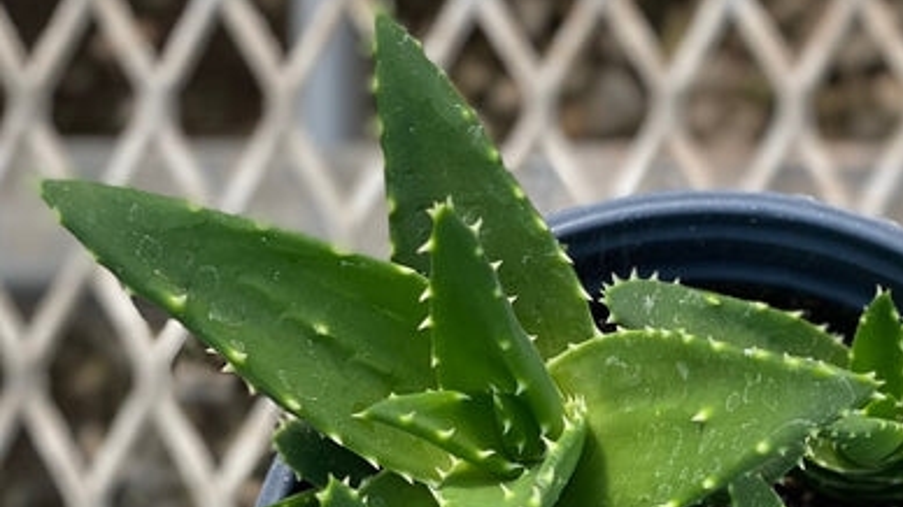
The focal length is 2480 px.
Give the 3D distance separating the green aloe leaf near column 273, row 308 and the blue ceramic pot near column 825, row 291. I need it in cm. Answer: 10.6 cm
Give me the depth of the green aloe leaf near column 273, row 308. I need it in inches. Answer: 14.0 in
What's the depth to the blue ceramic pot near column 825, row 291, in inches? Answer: 16.5 in
